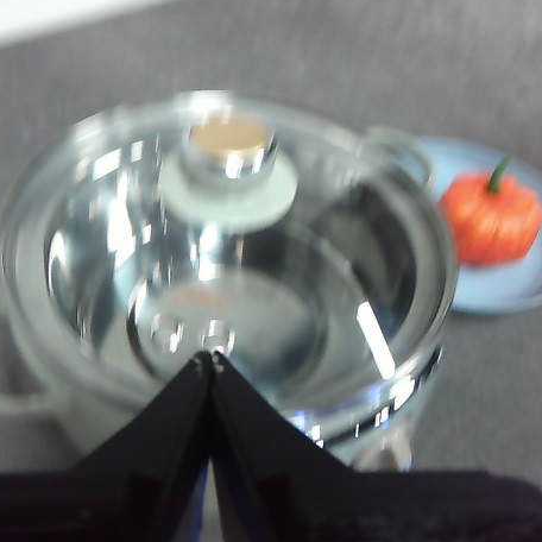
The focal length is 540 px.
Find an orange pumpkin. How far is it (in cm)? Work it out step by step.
Position in the image: (493, 214)
Opposite edges: (477, 174), (512, 261)
Span in the image = sqrt((512 - 477)**2 + (261 - 174)**2) = 94 px
Real span ~ 7.6 cm
Distance = focal length * real span / span in the image = 540 * 7.6 / 94 = 43.7 cm
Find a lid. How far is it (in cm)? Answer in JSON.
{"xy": [221, 222], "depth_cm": 25.3}
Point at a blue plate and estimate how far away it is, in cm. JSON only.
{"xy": [517, 285], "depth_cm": 43.1}
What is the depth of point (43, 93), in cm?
63.9
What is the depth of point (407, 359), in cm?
24.5
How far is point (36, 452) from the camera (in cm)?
36.2
